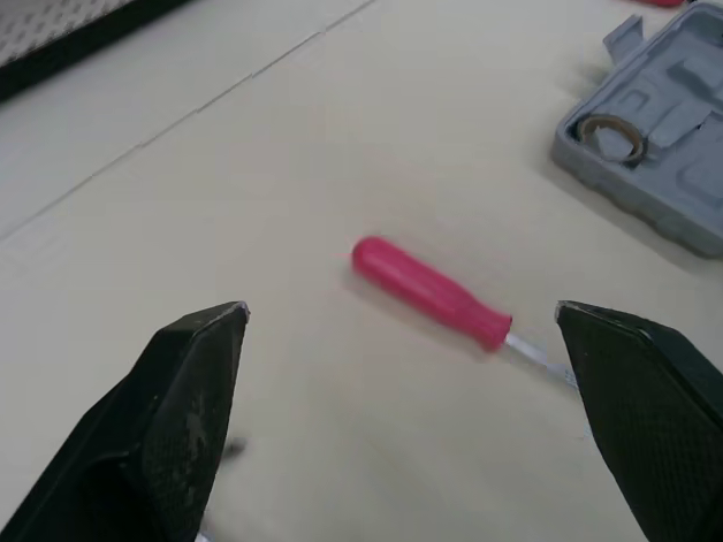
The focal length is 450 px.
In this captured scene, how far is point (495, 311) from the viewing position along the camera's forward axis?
0.237 metres

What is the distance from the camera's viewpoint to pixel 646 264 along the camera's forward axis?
0.249 meters

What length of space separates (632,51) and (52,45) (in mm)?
416

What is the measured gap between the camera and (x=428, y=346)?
0.740 feet

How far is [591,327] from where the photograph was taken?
0.088m

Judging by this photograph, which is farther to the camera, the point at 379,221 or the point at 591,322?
the point at 379,221

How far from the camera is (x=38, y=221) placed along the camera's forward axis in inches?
10.58

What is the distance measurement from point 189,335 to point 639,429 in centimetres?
7.4

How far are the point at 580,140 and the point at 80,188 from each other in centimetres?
31.0

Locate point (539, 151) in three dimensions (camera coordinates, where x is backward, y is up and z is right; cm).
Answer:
(-29.2, 7.7, 11.5)

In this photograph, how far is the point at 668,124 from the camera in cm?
28.5

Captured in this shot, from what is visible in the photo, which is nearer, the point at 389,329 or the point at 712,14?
the point at 389,329

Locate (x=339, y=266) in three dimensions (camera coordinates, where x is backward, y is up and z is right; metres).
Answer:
(-0.250, 0.002, -0.012)

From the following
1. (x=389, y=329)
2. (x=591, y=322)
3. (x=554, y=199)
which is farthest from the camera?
(x=554, y=199)

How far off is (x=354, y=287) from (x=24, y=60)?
0.997ft

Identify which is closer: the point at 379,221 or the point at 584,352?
the point at 584,352

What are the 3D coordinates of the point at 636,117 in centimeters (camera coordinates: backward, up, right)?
(-29.3, 10.0, 18.0)

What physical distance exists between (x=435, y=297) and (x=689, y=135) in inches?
8.15

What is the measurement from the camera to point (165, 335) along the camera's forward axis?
75mm

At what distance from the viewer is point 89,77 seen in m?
0.326

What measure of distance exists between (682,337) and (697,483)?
0.023 metres

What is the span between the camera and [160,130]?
305 millimetres

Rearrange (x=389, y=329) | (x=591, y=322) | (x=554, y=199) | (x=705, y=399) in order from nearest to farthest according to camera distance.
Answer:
(x=705, y=399), (x=591, y=322), (x=389, y=329), (x=554, y=199)
